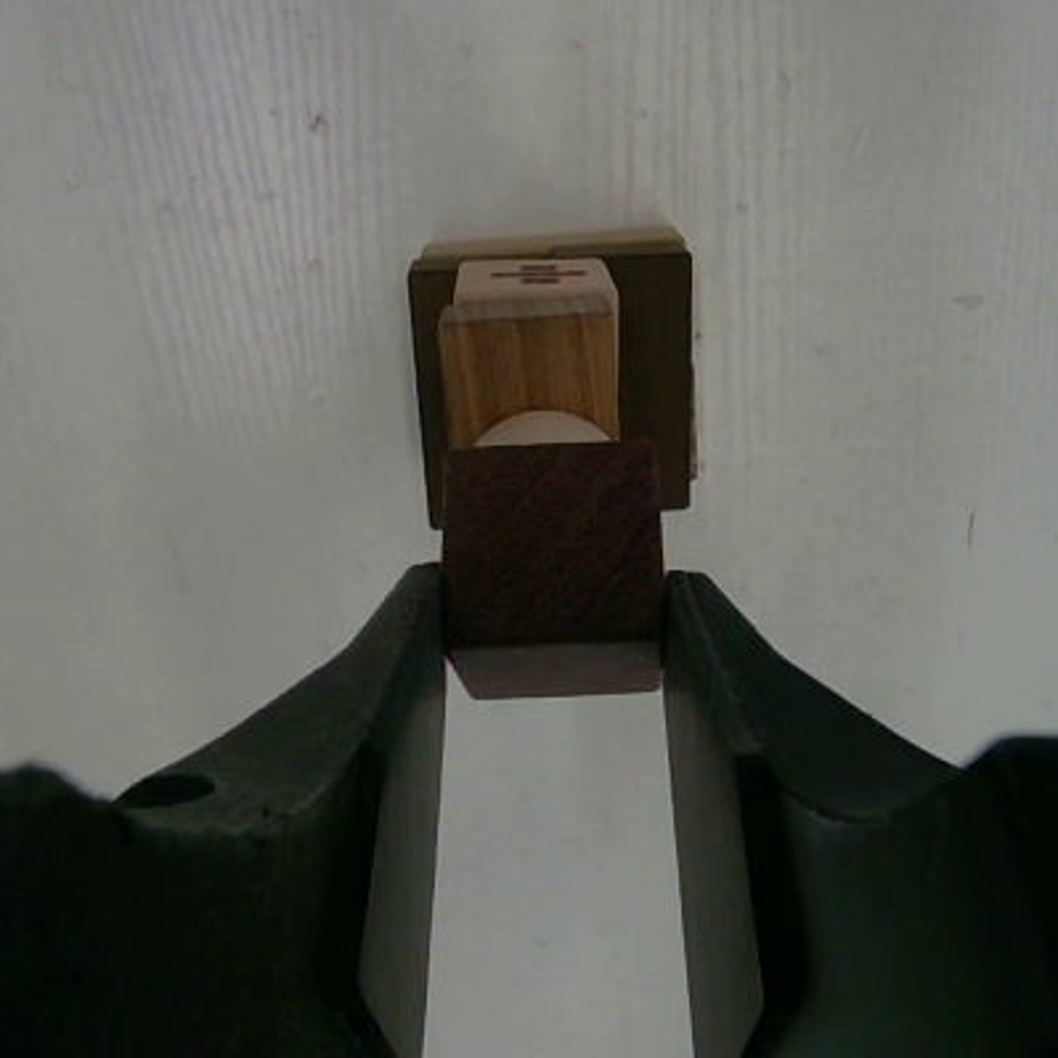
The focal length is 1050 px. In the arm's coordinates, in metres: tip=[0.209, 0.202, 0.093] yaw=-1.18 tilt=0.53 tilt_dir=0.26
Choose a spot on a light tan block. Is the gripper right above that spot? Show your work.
Light tan block: pixel (531, 338)
Spot straight below the gripper: (565, 563)
Error right in the image ≈ -0.003 m
Error up in the image ≈ 0.023 m
Image right, in the arm's axes = (cos(yaw), sin(yaw)) = (cos(-1.18), sin(-1.18)) = (0.381, -0.925)
Image up, in the arm's axes = (-sin(yaw), cos(yaw)) = (0.925, 0.381)
Move = error right · image right + error up · image up = -0.003 · (0.381, -0.925) + 0.023 · (0.925, 0.381) = (0.020, 0.012) m
New position = tip + move = (0.209, 0.202) + (0.020, 0.012) = (0.229, 0.214) m
Distance to move = √(0.020² + 0.012²) = 0.023 m
Lined up (within 0.02 m)? 0.023 ≥ 0.02, so no
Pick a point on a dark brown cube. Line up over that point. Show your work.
Dark brown cube: pixel (552, 539)
Spot straight below the gripper: (565, 563)
Error right in the image ≈ -0.003 m
Error up in the image ≈ 0.007 m
Image right, in the arm's axes = (cos(yaw), sin(yaw)) = (cos(-1.18), sin(-1.18)) = (0.381, -0.925)
Image up, in the arm's axes = (-sin(yaw), cos(yaw)) = (0.925, 0.381)
Move = error right · image right + error up · image up = -0.003 · (0.381, -0.925) + 0.007 · (0.925, 0.381) = (0.005, 0.005) m
New position = tip + move = (0.209, 0.202) + (0.005, 0.005) = (0.214, 0.207) m
Distance to move = √(0.005² + 0.005²) = 0.007 m
Lined up before the move (within 0.02 m)? 0.007 < 0.02, so yes
